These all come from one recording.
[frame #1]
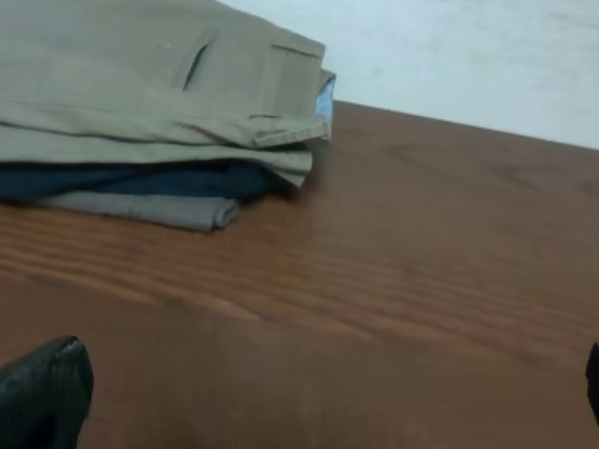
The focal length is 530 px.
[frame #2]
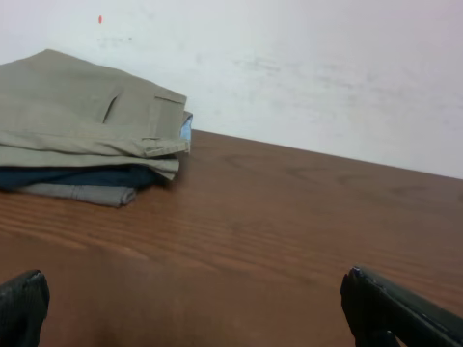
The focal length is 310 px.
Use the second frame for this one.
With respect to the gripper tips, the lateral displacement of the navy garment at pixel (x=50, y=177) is 16.6cm to the left.
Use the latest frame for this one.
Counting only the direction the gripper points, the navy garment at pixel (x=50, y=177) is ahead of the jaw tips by 24.7cm.
